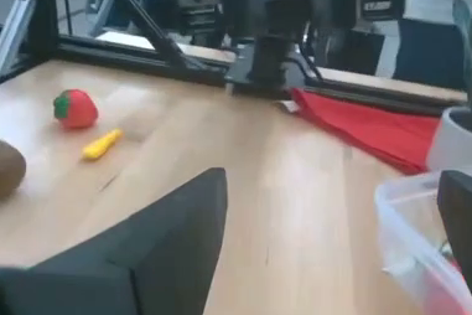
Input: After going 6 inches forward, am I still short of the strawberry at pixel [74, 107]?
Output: Yes.
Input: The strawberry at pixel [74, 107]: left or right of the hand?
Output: Left.
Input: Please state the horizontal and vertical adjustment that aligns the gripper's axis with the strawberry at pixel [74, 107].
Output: 10.2 inches left and 3.2 inches down.
